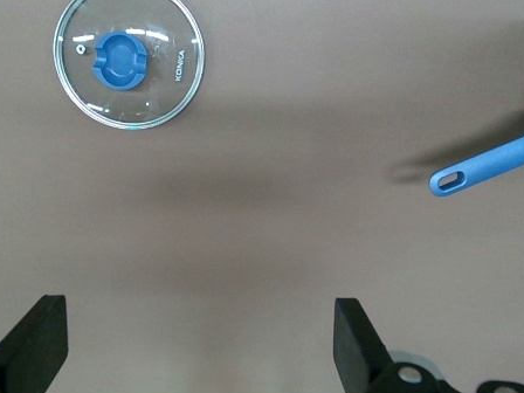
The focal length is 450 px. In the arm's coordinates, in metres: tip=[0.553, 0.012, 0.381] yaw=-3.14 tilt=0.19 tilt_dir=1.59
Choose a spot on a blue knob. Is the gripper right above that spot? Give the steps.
Blue knob: pixel (119, 68)
Spot straight below the gripper: (221, 95)
Offset right in the image: about -0.107 m
Offset up in the image: about 0.041 m
Image right, in the arm's axes = (cos(yaw), sin(yaw)) = (cos(-3.14), sin(-3.14)) = (-1.000, -0.002)
Image up, in the arm's axes = (-sin(yaw), cos(yaw)) = (0.002, -1.000)
Move = offset right * image right + offset up * image up = -0.107 * (-1.000, -0.002) + 0.041 * (0.002, -1.000) = (0.107, -0.041) m
Target = tip + move = (0.553, 0.012) + (0.107, -0.041) = (0.660, -0.029) m
Distance to move = sqrt(0.107^2 + (-0.041)^2) = 0.115 m
Lined up (within 0.02 m)? 0.115 >= 0.02, so no
